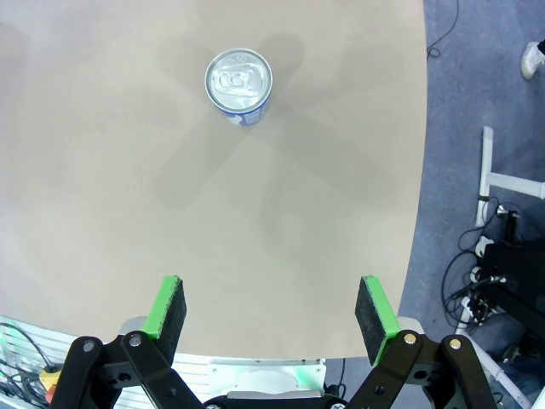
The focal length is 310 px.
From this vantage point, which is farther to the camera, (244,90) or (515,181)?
(515,181)

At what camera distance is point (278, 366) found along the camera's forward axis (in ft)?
1.91

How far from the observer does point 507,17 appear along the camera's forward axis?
115.6 centimetres

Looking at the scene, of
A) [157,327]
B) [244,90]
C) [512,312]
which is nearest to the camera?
[157,327]

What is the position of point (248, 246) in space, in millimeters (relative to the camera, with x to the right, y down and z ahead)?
(-31, 45, 391)

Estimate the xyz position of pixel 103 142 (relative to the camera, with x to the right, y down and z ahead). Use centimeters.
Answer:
(-21.9, -8.9, 35.3)

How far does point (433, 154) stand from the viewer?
1305 millimetres

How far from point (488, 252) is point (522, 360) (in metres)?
1.05

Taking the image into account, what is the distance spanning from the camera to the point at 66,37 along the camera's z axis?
0.32 m

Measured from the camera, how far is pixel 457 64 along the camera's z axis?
1.22 meters

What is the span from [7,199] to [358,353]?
1.982 ft

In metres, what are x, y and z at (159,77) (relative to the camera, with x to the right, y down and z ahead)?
(-0.140, -0.166, 0.341)

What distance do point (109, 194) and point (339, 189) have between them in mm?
297

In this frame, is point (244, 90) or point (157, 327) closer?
point (157, 327)

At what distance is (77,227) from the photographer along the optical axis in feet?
1.22

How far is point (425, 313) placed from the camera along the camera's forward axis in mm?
1476

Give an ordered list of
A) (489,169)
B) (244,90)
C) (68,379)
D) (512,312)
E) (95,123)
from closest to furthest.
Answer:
(68,379)
(244,90)
(95,123)
(512,312)
(489,169)

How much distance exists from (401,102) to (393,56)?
6.3 centimetres

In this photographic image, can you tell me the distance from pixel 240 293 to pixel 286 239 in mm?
97

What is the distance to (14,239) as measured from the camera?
370 mm

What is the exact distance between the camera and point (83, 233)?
37.5 centimetres

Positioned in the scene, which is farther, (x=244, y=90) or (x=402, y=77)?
(x=402, y=77)
